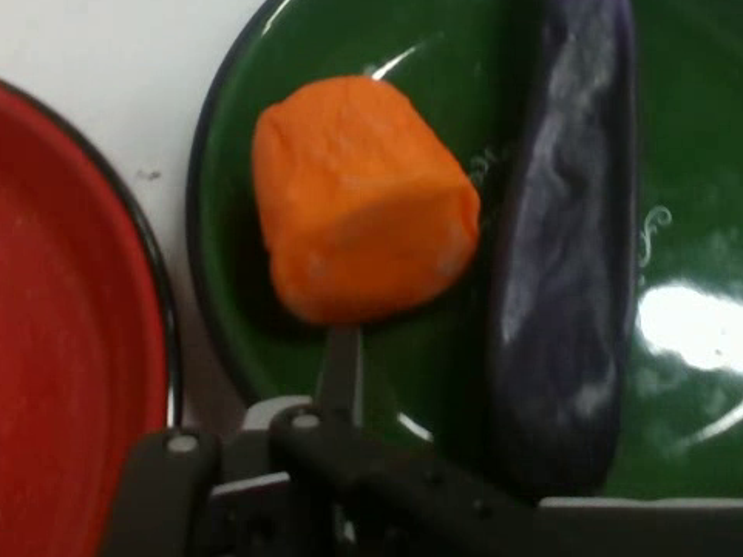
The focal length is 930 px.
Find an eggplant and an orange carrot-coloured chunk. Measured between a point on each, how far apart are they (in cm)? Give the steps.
Eggplant: pixel (561, 317), depth ≈ 22.8 cm
Orange carrot-coloured chunk: pixel (366, 201), depth ≈ 22.5 cm
Gap across the image ≈ 5.5 cm
Depth gap = 22.8 − 22.5 = 0.3 cm
Straight-line distance = √(gap across the image² + depth gap²) = √(5.5² + 0.3²) = 5.5 cm
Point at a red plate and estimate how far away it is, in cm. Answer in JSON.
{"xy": [44, 306], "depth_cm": 27.0}
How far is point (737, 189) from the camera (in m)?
0.29
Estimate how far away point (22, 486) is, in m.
0.25
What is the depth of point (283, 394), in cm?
23.6
